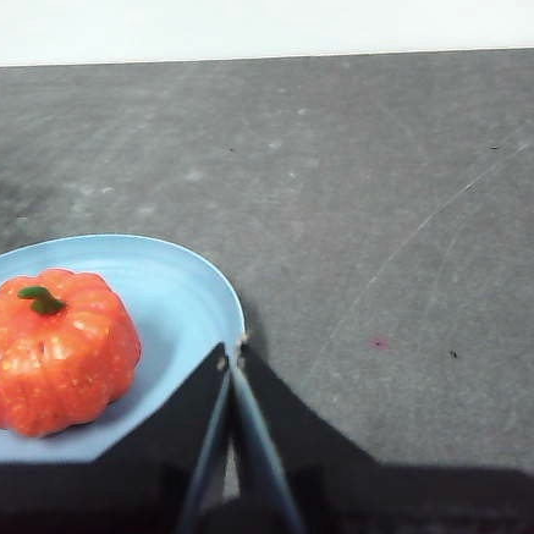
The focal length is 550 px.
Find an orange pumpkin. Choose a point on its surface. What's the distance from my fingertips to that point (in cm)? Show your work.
Where the fingertips would meet: at (231, 356), depth ≈ 13.4 cm
Orange pumpkin: at (49, 348), depth ≈ 23.2 cm
Ahead = object depth − fingertip depth = 23.2 − 13.4 = 9.8 cm
Right of the fingertips ≈ -7.7 cm
Down from the fingertips ≈ 1.6 cm
Straight-line distance = √(ahead² + right² + down²) = √(9.8² + (-7.7)² + 1.6²) = 12.6 cm
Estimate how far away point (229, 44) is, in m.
0.739
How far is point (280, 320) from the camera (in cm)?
31.4
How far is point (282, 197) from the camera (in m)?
0.427
